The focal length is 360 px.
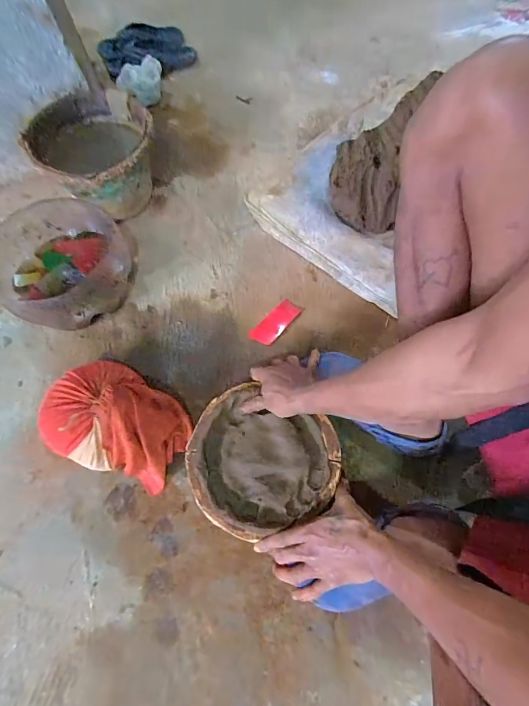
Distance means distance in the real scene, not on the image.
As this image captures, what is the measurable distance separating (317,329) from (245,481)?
314 mm

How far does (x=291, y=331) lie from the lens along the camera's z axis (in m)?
0.69

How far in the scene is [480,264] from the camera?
1.150 ft

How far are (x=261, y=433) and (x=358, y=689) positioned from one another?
354mm

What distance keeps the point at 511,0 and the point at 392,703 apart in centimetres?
176.6

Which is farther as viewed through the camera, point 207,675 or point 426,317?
point 207,675

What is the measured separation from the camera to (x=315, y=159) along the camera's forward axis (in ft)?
2.76

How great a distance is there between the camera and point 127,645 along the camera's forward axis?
48.7cm

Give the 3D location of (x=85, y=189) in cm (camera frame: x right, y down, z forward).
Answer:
(-34.7, -31.6, 69.0)

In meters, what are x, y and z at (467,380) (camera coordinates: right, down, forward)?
(0.164, 0.022, 0.290)

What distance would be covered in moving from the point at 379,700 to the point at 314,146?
40.93 inches

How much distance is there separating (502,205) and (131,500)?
61.1 cm

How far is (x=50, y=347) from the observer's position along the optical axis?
684 millimetres

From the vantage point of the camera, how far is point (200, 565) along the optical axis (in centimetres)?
53.1

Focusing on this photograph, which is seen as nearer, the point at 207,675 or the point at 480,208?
the point at 480,208

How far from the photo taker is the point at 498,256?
339 millimetres

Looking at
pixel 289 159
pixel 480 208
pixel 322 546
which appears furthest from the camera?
pixel 289 159

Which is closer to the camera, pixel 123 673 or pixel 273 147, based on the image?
pixel 123 673

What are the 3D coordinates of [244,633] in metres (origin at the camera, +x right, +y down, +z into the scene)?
(-0.028, 0.392, 0.499)

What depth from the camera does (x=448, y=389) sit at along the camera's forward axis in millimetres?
304

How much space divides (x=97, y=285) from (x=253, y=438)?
384mm

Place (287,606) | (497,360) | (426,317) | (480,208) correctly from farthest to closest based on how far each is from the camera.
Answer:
(287,606), (426,317), (480,208), (497,360)

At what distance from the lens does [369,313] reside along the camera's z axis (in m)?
0.69
